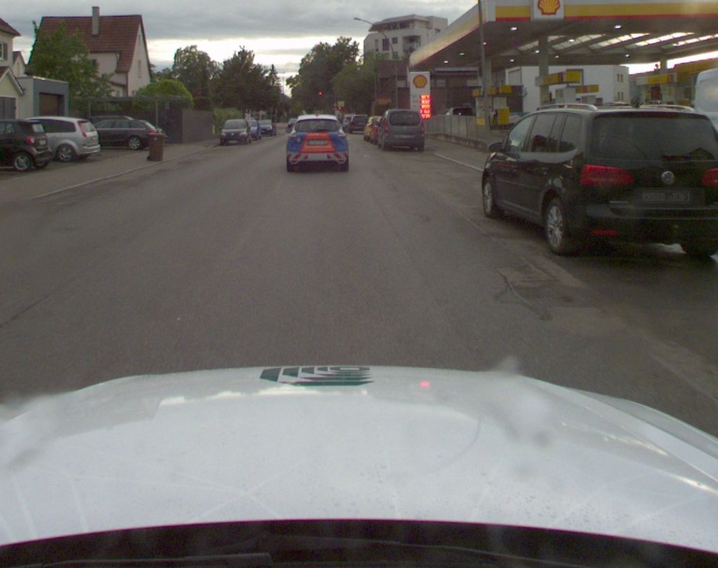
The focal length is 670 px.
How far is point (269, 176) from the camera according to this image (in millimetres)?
16882

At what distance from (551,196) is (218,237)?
409 centimetres

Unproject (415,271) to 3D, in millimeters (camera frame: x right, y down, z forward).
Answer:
(514, -148, 6802)

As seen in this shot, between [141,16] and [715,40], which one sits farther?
[141,16]

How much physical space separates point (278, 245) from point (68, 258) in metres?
2.44

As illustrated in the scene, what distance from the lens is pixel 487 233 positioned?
29.5 feet

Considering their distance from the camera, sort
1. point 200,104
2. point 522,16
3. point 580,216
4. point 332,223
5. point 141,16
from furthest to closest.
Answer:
1. point 141,16
2. point 200,104
3. point 522,16
4. point 332,223
5. point 580,216

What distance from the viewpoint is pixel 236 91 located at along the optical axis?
6765 cm

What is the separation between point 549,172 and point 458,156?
1695 cm

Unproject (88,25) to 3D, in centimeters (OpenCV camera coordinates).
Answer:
(-2406, -2178, 5390)

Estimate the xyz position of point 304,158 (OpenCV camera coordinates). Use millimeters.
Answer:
(-1483, -3182, 17207)

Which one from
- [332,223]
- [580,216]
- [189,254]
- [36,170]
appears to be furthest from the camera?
[36,170]

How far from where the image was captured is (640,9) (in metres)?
25.9

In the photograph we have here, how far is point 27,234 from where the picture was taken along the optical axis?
923cm

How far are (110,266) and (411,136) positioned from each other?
2181 centimetres

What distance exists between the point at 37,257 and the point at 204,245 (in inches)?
76.6

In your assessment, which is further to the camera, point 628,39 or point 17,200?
point 628,39

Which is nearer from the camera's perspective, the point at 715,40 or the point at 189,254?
the point at 189,254

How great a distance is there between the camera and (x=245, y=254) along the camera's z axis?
751cm

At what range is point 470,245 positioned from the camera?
8018mm

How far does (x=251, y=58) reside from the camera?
6941 centimetres

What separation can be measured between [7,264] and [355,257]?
156 inches

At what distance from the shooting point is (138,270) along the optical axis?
695 cm
